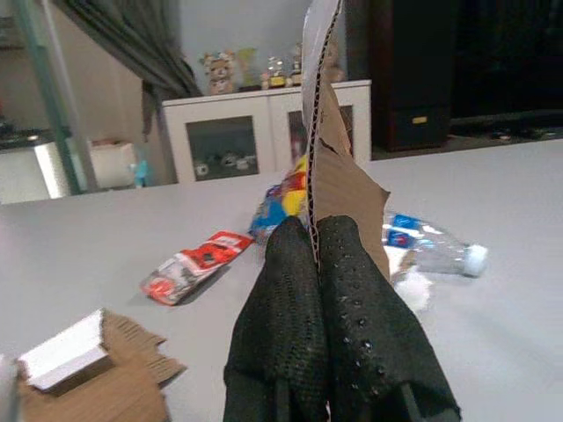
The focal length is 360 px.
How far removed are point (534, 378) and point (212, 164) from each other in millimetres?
1098

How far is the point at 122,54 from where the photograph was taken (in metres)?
1.275

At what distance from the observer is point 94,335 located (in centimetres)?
28.7

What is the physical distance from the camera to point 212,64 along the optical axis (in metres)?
1.285

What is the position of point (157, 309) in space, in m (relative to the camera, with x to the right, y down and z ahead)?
(-0.119, 0.094, 0.339)

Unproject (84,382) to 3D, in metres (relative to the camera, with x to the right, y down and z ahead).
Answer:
(-0.143, 0.123, 0.255)

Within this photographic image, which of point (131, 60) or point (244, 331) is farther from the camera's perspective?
point (131, 60)

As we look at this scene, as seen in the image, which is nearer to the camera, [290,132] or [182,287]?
[182,287]

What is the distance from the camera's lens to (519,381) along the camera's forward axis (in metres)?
0.232

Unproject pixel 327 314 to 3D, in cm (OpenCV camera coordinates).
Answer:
(0.8, 1.9, 6.5)

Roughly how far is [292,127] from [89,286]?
916 millimetres

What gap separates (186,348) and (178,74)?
1253 mm

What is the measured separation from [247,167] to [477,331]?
1.028m

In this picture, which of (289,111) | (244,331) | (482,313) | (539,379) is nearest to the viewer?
(244,331)

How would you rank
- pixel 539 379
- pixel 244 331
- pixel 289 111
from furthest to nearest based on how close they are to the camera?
pixel 289 111 → pixel 539 379 → pixel 244 331

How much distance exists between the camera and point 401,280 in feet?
1.084

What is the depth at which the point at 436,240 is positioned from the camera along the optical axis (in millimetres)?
356

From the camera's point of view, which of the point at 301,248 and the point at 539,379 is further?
the point at 539,379

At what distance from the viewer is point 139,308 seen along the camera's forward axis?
1.129 feet

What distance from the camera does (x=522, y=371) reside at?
239mm

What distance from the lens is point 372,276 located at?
70 mm

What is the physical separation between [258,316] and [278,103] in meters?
1.155
